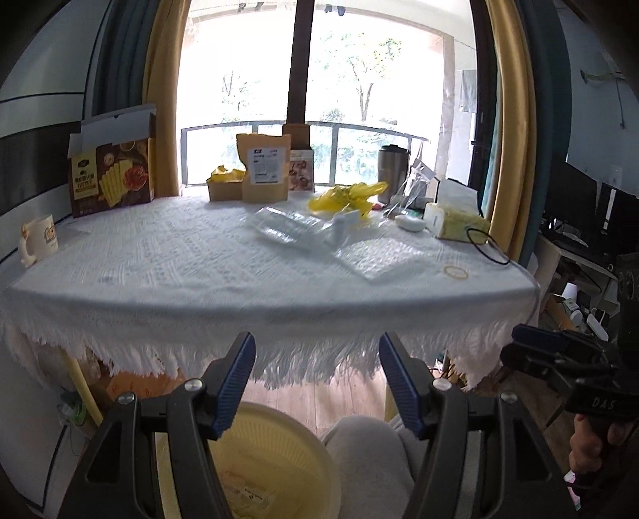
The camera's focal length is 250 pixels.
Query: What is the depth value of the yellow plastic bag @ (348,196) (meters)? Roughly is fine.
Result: 0.47 metres
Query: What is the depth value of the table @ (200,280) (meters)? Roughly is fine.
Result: 0.27 metres
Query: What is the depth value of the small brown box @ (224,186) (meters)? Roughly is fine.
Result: 0.62 metres
